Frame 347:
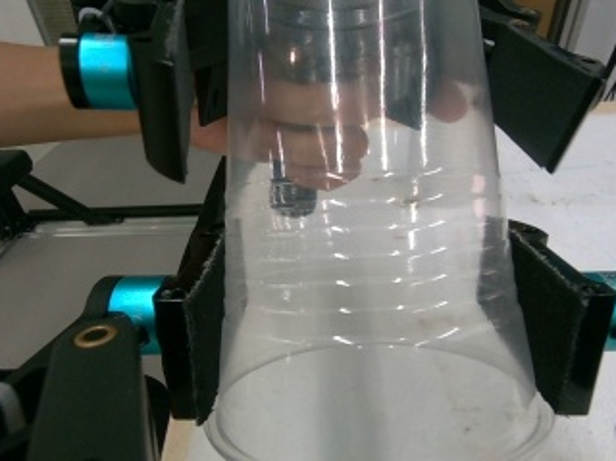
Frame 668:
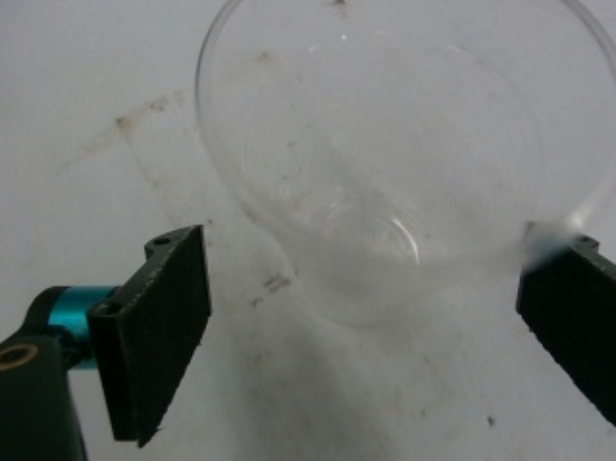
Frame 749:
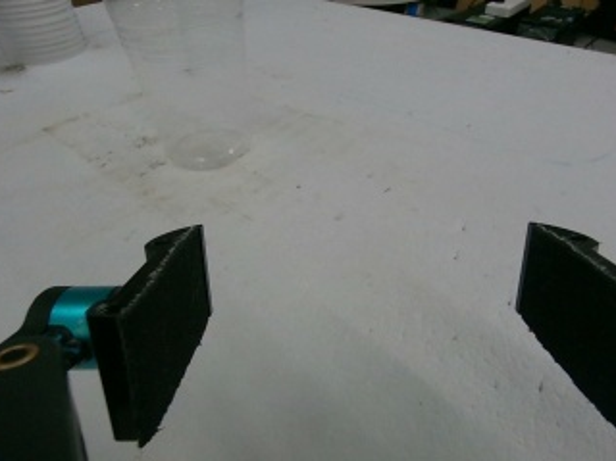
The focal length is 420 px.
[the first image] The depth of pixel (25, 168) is 0.46 m.
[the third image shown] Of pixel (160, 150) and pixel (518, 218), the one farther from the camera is pixel (160, 150).
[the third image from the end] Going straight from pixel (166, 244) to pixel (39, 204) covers 0.65 m.
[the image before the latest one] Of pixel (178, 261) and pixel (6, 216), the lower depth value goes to pixel (178, 261).
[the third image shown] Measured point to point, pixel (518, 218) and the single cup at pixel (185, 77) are 0.17 m apart.
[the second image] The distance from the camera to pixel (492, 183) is 0.16 m.
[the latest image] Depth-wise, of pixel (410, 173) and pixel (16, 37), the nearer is pixel (410, 173).
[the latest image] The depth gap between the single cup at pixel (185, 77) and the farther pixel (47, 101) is 0.11 m.
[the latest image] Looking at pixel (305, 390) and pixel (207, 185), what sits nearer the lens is pixel (305, 390).
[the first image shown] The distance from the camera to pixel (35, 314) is 1.26 m.
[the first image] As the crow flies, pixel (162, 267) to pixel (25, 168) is 0.98 m.
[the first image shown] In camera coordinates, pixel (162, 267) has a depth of 1.40 m.
